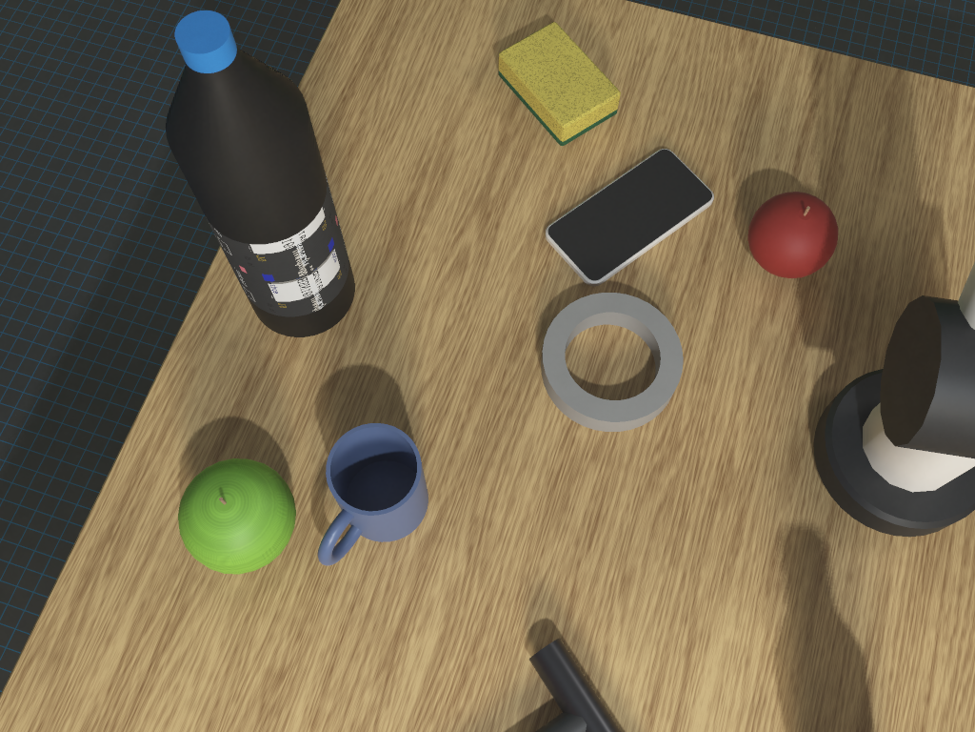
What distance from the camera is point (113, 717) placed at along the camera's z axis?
685mm

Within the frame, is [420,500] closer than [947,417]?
No

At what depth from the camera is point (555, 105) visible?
0.849 metres

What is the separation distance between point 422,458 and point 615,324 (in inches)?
7.68

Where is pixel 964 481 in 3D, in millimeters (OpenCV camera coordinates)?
(353, 86, 715)

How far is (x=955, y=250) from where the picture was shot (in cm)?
82.9

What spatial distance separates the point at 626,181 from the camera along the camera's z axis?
0.845 metres

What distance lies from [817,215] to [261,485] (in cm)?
47.6

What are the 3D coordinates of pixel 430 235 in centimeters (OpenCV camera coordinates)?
(-4.9, -11.2, 83.3)

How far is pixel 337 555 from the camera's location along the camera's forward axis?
27.34 inches

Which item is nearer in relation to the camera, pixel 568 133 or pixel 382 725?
pixel 382 725

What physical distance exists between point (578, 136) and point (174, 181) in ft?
4.051

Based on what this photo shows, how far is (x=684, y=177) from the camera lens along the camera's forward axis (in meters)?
0.846

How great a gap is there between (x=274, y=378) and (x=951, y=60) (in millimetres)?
1778

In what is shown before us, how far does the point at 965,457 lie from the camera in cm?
61.3

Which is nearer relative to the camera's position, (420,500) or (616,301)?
(420,500)

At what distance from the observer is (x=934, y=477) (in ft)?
2.220
